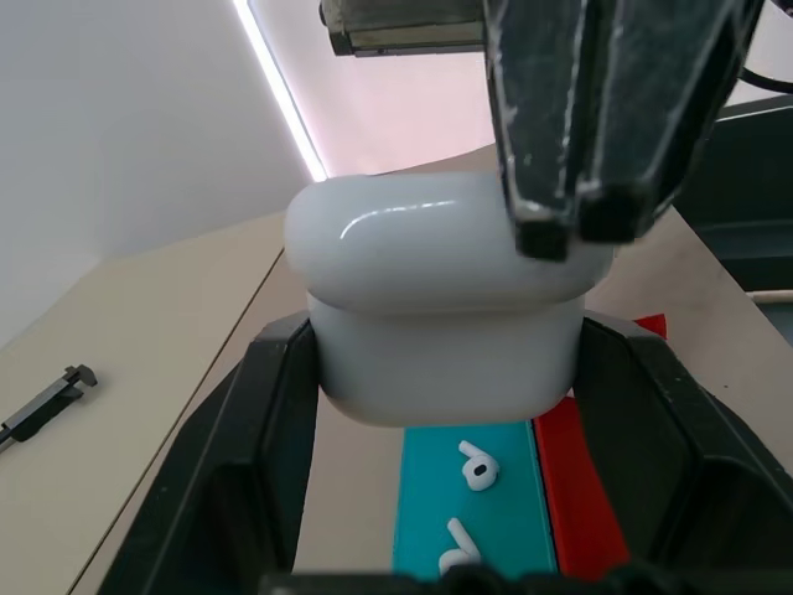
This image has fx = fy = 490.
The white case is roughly 46 millimetres across.
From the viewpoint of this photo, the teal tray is 202 millimetres away.
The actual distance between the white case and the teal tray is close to 161 millimetres.
